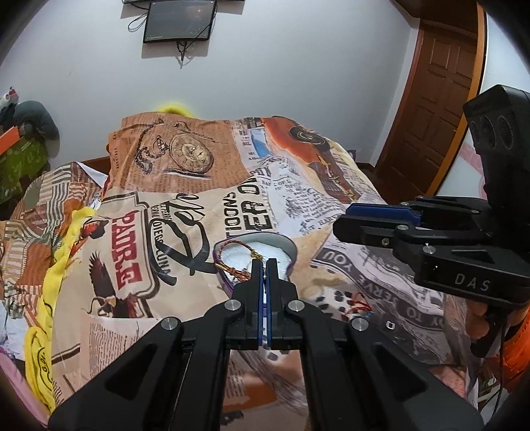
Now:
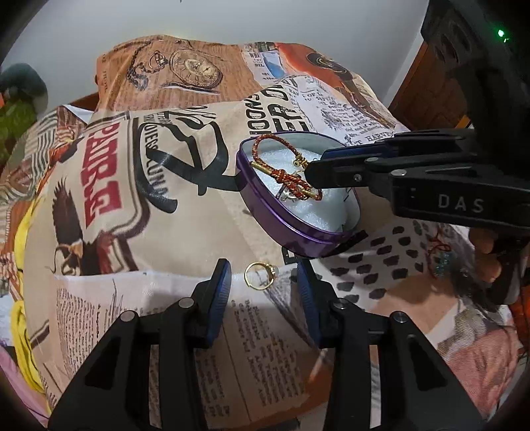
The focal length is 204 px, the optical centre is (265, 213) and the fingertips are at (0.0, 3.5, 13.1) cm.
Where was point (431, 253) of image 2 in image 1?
[348, 314]
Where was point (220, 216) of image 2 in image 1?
[202, 289]
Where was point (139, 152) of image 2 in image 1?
[151, 243]
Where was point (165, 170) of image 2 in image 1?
[168, 258]
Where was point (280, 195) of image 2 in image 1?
[233, 281]
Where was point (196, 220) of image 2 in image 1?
[188, 291]
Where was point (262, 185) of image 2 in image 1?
[225, 274]
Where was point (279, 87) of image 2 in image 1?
[254, 181]
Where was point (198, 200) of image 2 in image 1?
[189, 278]
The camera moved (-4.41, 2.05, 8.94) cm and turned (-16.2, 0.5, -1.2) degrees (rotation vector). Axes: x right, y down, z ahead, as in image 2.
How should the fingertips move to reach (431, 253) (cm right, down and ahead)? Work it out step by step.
Match in image 1: (348, 314)
Lens distortion: too large to triangulate
Depth: about 11.9 cm
Right of the camera: about 13.0 cm
Down from the camera: about 3.1 cm
Offset = (right, down, depth) - fingertips = (13.0, 3.1, 11.9) - (0.0, 3.5, 13.1) = (13.0, -0.4, -1.2) cm
Between the fingers? no
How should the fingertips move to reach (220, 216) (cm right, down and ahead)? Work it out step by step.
Match in image 1: (202, 289)
Lens distortion: too large to triangulate
Depth: about 14.5 cm
Right of the camera = (x - centre x) * depth / focal length = (220 - 265) * 14.5 / 204 = -3.2 cm
Down from the camera = (y - centre y) * depth / focal length = (216 - 213) * 14.5 / 204 = 0.2 cm
Offset = (right, down, depth) - fingertips = (-3.2, 0.2, 14.5) - (0.0, 3.5, 13.1) = (-3.2, -3.3, 1.4) cm
Between the fingers? no
